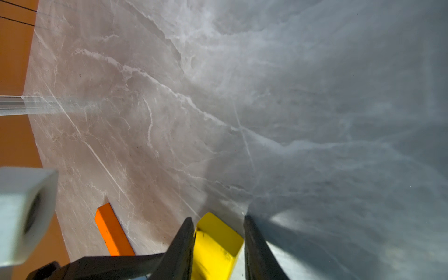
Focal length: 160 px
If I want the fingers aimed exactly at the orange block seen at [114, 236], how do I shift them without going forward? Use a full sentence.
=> The end effector points straight at the orange block seen at [114, 236] after shifting 5.2 inches left and 4.0 inches down.
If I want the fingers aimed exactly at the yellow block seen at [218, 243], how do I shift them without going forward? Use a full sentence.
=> The end effector points straight at the yellow block seen at [218, 243] after shifting 0.0 inches left and 0.3 inches down.
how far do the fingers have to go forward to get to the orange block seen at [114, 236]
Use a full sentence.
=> Looking down the gripper's axis, the fingertips are behind the orange block seen at [114, 236] by 2.3 inches.
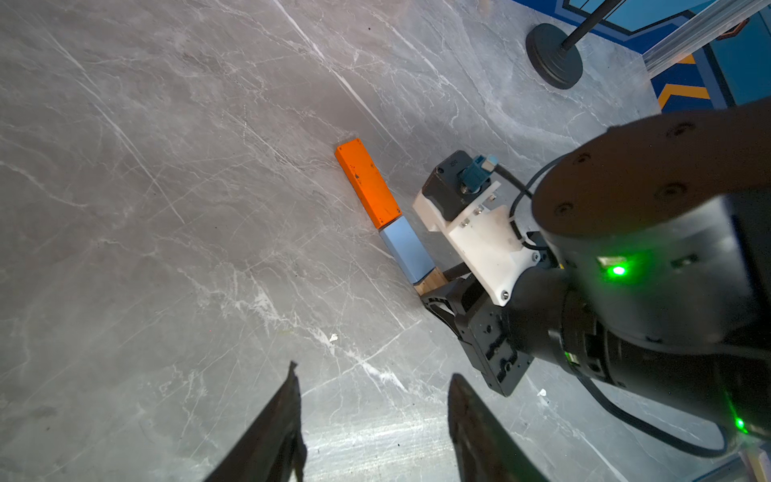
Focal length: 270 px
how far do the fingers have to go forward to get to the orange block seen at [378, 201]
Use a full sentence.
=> Looking down the gripper's axis, the fingertips are behind the orange block seen at [378, 201] by 7.9 inches.
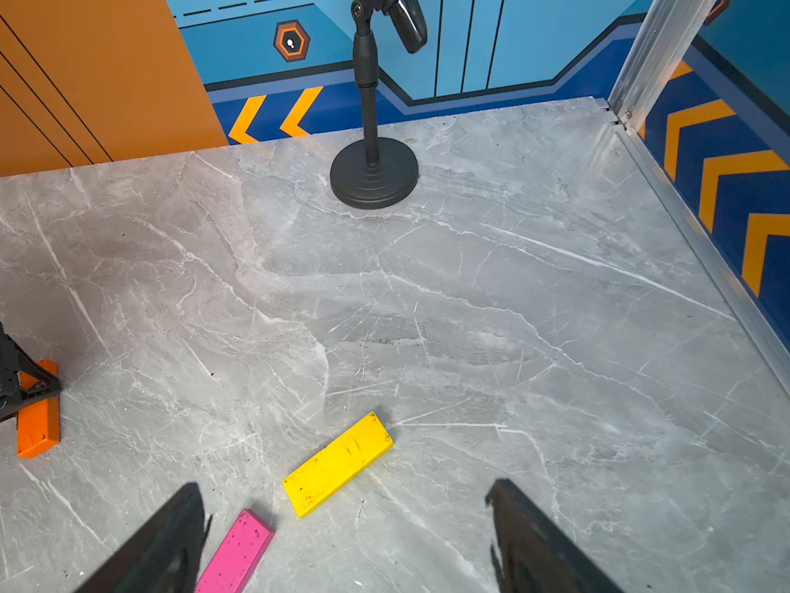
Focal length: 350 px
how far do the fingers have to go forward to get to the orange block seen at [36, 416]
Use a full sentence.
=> Looking down the gripper's axis, the fingertips are behind the orange block seen at [36, 416] by 7.4 inches.
